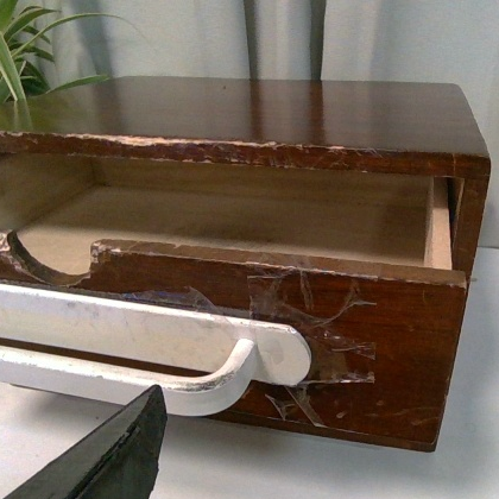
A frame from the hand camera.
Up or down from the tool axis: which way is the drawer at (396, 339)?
down
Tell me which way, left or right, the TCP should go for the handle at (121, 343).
left
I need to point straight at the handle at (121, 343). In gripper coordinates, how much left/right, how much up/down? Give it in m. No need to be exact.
left 0.09, then down 0.05
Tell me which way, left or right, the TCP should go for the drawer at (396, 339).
right
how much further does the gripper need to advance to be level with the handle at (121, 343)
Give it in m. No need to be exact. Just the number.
0.08
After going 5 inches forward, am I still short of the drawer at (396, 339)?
No
